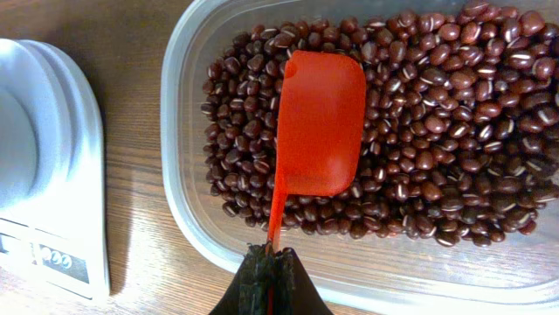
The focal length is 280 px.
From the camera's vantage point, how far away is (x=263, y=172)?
126 mm

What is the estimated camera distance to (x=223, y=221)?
14.1 cm

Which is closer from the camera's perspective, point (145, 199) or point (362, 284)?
point (362, 284)

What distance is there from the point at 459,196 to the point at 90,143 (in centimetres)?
24.7

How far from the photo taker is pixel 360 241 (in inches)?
6.60

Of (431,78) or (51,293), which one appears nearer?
(431,78)

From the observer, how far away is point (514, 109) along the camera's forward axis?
10.3 centimetres

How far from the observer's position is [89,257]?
9.15 inches

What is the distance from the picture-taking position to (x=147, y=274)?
9.30 inches

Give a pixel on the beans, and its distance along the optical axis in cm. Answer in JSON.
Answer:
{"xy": [437, 131], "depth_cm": 11.1}

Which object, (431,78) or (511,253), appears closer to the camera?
(431,78)

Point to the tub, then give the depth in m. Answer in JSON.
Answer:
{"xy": [185, 131], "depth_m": 0.125}

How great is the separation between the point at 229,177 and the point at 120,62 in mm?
168

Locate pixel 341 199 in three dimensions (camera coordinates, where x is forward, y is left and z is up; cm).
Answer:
(12.5, -2.8, -1.8)

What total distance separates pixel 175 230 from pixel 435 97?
19.7 centimetres

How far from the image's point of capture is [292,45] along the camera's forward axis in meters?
0.120

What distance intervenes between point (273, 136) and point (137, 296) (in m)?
0.212

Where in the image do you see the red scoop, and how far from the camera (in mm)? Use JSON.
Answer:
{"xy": [319, 123], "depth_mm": 99}

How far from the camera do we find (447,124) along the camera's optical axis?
11.2cm

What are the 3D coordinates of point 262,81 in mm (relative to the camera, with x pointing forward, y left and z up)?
(123, 6, 33)
